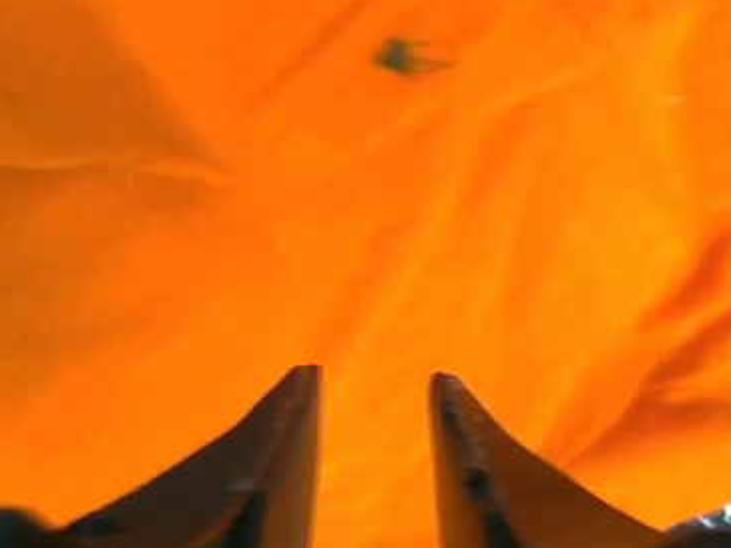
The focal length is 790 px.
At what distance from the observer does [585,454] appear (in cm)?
25.6

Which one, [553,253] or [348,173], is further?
[553,253]

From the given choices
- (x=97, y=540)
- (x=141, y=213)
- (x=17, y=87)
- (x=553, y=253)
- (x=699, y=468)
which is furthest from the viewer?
(x=699, y=468)

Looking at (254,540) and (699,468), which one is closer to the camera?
(254,540)

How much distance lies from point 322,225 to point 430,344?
0.05 meters

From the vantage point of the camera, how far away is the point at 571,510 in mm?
82

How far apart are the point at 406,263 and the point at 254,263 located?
42 mm

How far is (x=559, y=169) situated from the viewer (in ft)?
0.68

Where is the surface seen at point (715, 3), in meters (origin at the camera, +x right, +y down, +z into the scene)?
(0.093, -0.072, 0.206)

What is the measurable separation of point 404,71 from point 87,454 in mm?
120

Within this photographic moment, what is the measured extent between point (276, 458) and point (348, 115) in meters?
0.10

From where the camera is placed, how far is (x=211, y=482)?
9.1cm

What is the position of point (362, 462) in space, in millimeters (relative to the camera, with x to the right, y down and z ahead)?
(-1, 56, 230)

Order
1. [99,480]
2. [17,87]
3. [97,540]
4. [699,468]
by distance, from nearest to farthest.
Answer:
[97,540] < [17,87] < [99,480] < [699,468]

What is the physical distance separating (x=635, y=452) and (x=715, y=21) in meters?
0.14

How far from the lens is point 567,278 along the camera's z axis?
230mm

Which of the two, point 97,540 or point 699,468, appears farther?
point 699,468

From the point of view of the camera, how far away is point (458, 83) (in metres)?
0.19

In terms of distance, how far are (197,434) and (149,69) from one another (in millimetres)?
94

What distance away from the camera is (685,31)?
0.21 m

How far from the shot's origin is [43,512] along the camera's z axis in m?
0.19

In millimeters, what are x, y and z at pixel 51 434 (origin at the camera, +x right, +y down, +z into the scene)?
(-75, 39, 188)

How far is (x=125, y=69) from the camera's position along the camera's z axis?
160 mm
